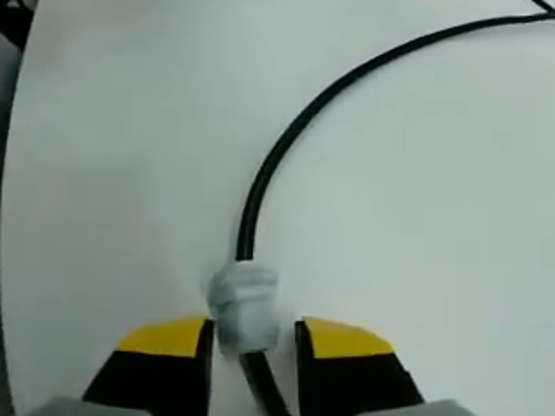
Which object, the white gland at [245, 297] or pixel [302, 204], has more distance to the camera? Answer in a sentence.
Of the pair the white gland at [245, 297] and pixel [302, 204], the one farther out is pixel [302, 204].

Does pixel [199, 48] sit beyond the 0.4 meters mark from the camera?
No.

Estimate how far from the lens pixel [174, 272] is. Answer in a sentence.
In camera coordinates, pixel [174, 272] has a depth of 0.145 meters.

